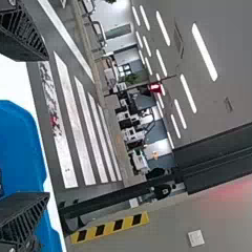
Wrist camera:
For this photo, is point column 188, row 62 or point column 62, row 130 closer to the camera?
Point column 62, row 130.
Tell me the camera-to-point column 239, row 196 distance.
2.12 metres.
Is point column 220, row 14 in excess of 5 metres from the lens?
Nope.
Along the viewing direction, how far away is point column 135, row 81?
8.47 metres.
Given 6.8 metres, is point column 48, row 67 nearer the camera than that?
Yep.
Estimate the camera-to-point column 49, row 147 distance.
2.47 metres.
